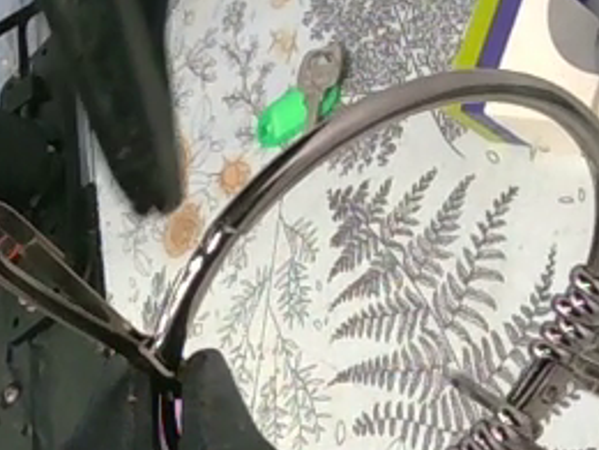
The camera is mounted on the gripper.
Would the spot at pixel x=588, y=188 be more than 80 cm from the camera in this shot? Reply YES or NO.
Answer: NO
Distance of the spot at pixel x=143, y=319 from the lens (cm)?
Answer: 48.5
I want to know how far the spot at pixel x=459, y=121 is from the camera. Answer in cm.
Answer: 39.0
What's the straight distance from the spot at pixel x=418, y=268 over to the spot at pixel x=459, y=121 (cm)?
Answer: 5.9
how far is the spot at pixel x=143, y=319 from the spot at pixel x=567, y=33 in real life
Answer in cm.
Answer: 24.4
